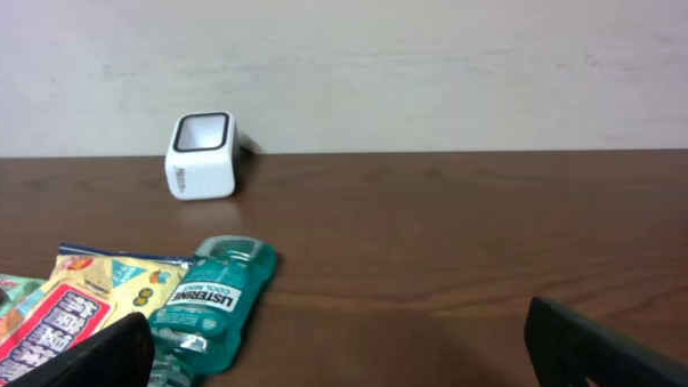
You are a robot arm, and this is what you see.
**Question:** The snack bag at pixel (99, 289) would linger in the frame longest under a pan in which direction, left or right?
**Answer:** Left.

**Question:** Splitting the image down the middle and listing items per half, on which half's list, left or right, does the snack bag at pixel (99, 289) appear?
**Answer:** Left.

